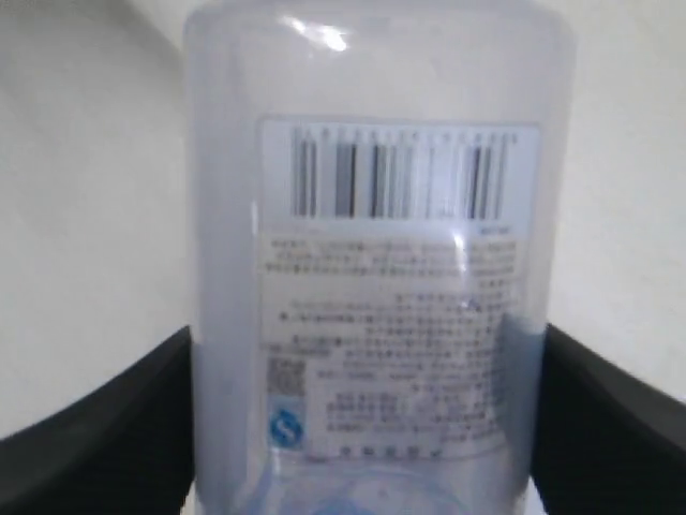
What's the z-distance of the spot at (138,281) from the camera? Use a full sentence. In camera coordinates, the spot at (138,281) has a depth of 26.5 centimetres.
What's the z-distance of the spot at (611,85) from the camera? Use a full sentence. In camera coordinates, the spot at (611,85) has a depth of 24.3 centimetres.
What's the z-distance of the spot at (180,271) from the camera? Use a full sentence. In camera coordinates, the spot at (180,271) has a depth of 26.3 centimetres.
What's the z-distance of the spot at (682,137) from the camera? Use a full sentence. In camera coordinates, the spot at (682,137) has a depth of 24.2 centimetres.
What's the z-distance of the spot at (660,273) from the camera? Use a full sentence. In camera coordinates, the spot at (660,273) has a depth of 24.8 centimetres.
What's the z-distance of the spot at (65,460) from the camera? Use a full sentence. In camera coordinates, the spot at (65,460) has a depth of 6.4 centimetres.
